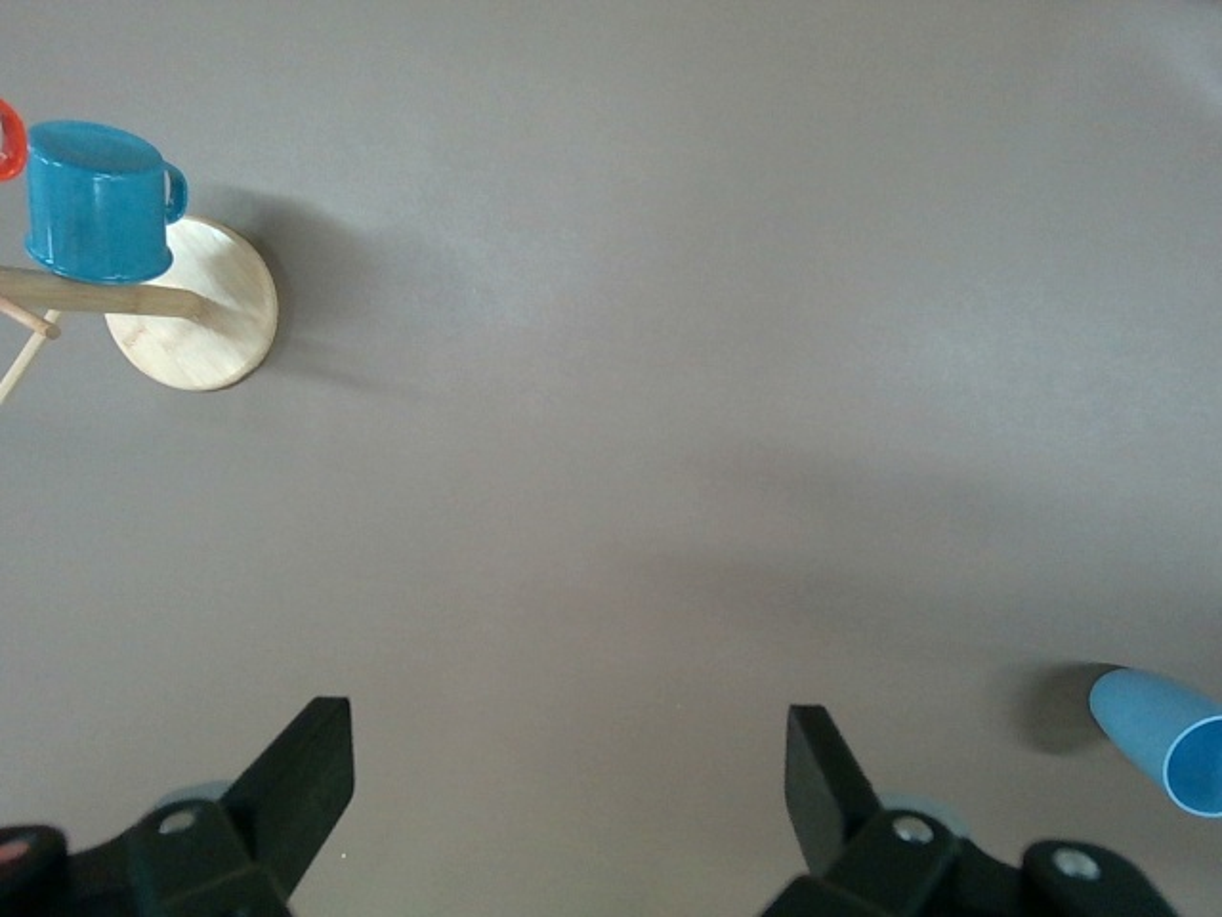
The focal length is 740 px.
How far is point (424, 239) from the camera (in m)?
0.57
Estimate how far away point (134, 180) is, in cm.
41.7
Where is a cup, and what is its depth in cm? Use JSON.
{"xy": [107, 195], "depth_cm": 41.1}
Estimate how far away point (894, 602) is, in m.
0.61
